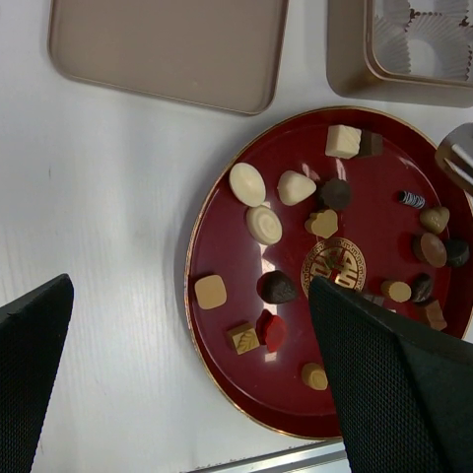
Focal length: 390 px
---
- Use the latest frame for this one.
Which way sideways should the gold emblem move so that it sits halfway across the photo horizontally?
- Left.
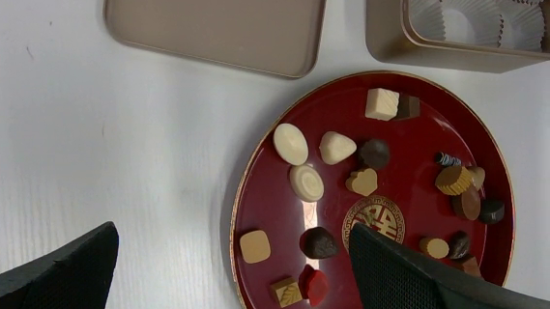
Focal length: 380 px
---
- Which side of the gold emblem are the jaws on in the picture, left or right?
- Left.
